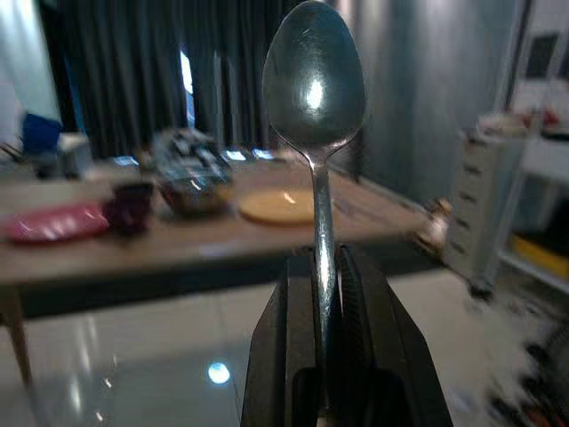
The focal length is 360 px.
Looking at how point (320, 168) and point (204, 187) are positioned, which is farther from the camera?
point (204, 187)

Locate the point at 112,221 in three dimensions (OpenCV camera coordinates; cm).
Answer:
(-31.7, 2.0, 66.6)

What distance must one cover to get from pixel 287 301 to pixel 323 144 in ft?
0.238

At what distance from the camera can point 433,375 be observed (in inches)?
2.70

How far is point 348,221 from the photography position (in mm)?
727

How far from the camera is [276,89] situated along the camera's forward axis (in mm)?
137

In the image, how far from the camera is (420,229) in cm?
70.0

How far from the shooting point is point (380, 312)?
0.246 ft

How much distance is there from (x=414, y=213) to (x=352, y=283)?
72.4cm

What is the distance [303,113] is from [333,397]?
3.72 inches

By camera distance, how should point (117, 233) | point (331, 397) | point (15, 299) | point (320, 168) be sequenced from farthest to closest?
point (15, 299) > point (117, 233) > point (320, 168) > point (331, 397)

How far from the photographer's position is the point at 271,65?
14.0 cm

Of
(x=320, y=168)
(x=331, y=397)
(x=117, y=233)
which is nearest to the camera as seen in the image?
(x=331, y=397)

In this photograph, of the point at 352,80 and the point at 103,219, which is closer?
the point at 352,80

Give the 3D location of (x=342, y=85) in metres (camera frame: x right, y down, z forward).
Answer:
(0.021, -0.045, 0.132)

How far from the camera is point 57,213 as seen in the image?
0.762m

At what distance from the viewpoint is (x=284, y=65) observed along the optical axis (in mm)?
136

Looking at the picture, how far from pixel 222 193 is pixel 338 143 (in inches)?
25.95

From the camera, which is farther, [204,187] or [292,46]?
[204,187]

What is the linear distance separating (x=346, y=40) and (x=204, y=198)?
25.64 inches

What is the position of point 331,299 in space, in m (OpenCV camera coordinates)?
(0.011, 0.020, 0.083)

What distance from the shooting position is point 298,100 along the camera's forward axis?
0.133 m

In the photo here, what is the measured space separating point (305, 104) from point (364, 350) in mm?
91
